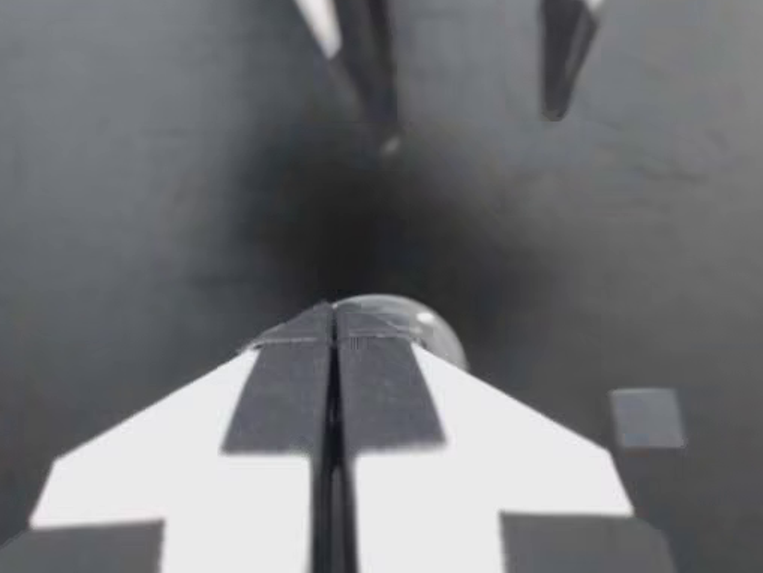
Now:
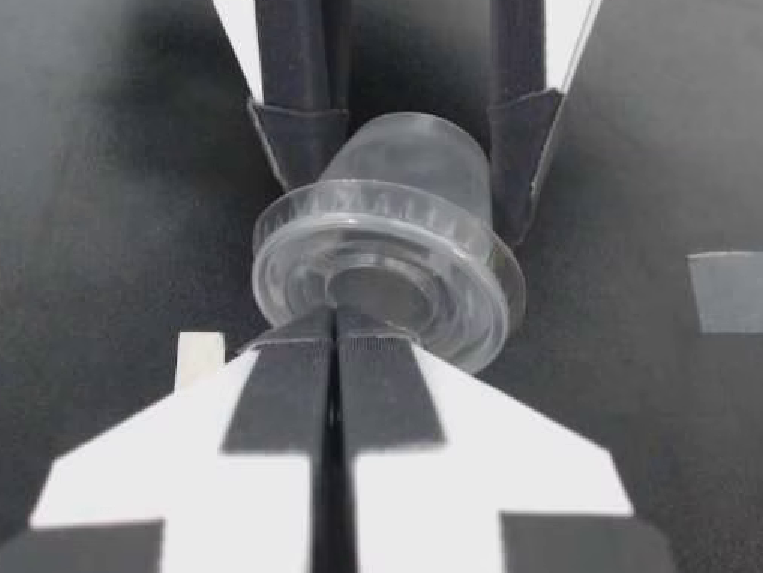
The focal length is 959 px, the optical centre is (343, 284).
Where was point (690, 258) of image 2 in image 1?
[612, 394]
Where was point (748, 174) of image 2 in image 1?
[656, 333]
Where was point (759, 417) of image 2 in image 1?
[660, 506]
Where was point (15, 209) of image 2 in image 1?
[144, 361]
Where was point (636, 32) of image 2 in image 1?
[577, 229]
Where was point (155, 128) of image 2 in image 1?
[238, 303]
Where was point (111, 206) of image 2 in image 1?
[210, 359]
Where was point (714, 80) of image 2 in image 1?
[633, 264]
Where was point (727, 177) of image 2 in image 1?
[641, 335]
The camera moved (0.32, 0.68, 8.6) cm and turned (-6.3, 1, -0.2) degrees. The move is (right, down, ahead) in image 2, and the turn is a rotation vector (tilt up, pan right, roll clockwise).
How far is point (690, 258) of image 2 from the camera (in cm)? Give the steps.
Match in image 1: (612, 394)
Lens distortion: small
Without the rotation = (612, 394) rotated by (6.3, -1, 0.2) degrees = (592, 289)
Shift in x = 592 - 690 = -98 px
Pixels from centre = 592 - 343 = 249 px
Depth = (focal length * move right - pixels from centre * move ahead) / shift = (959 * 0.32 - 249 * 8.6) / (-98) = (306.88 - 2141.4) / (-98) = -1834.52 / (-98) = 18.7 cm
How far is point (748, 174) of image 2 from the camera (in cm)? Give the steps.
Match in image 1: (656, 333)
Lens distortion: small
Without the rotation = (656, 333) rotated by (6.3, -1, 0.2) degrees = (638, 229)
Shift in x = 638 - 748 = -110 px
Pixels from centre = 638 - 343 = 295 px
Depth = (focal length * move right - pixels from centre * move ahead) / shift = (959 * 0.32 - 295 * 8.6) / (-110) = (306.88 - 2537) / (-110) = -2230.12 / (-110) = 20.3 cm
